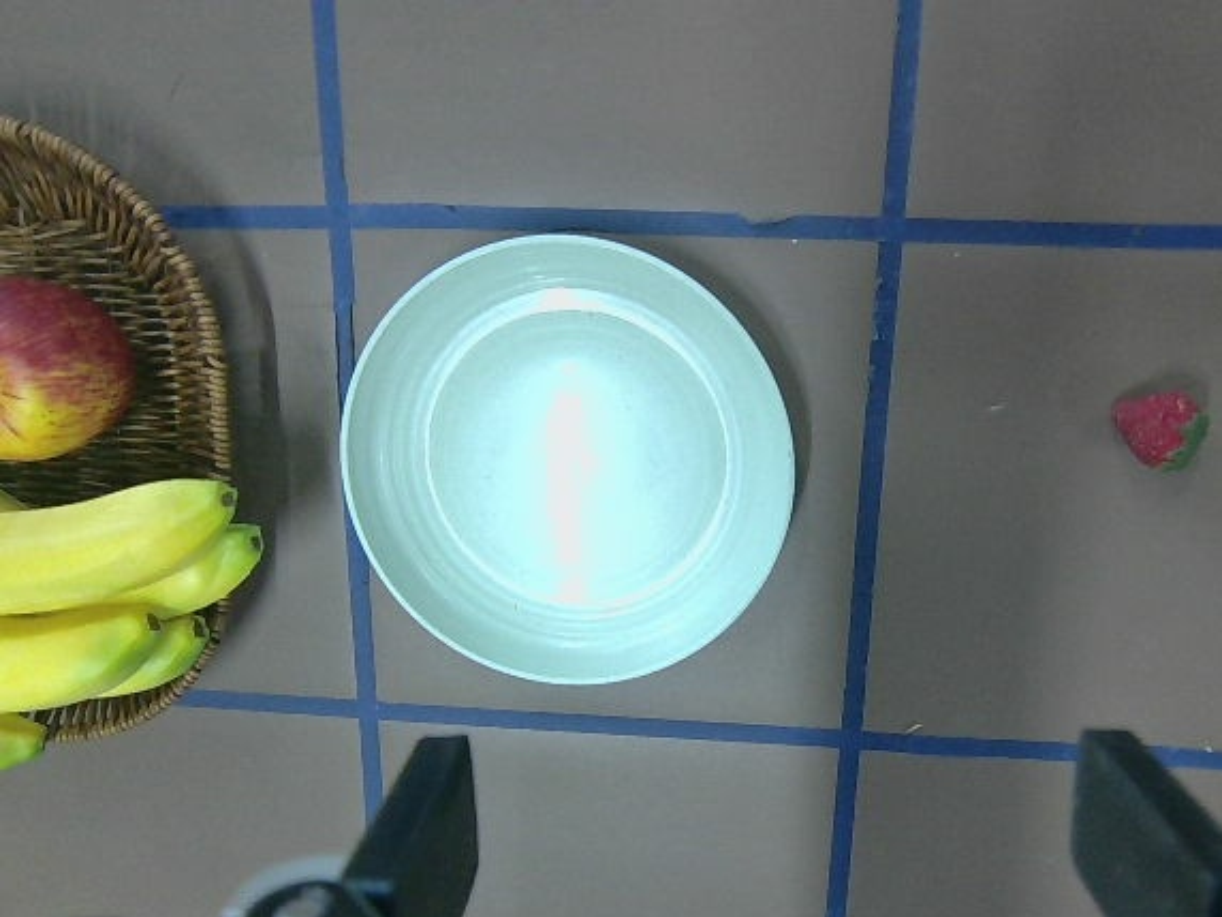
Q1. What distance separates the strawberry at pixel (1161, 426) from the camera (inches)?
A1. 16.0 in

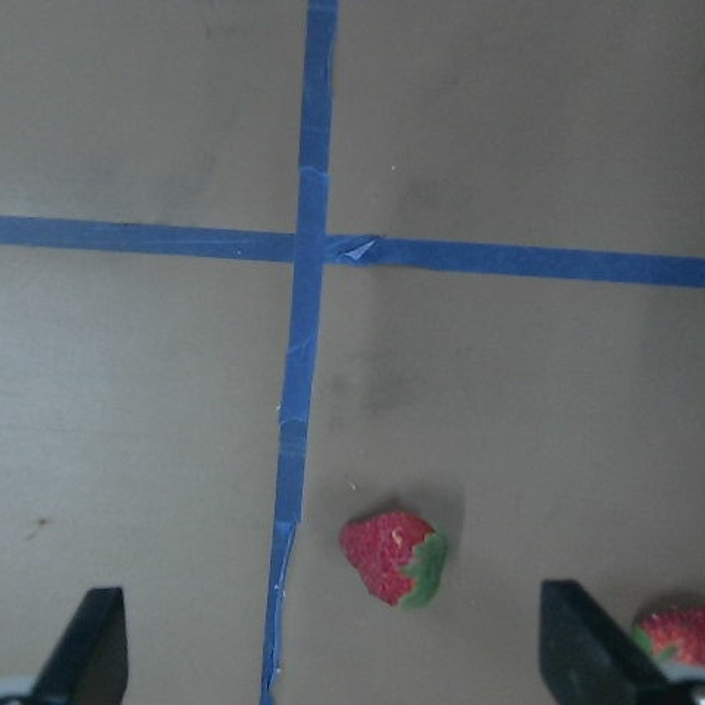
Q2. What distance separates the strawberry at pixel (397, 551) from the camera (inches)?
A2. 9.1 in

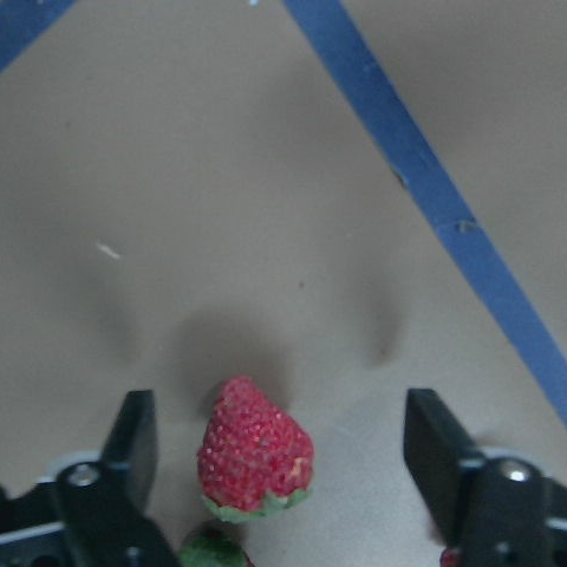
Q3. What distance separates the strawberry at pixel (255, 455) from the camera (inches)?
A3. 5.4 in

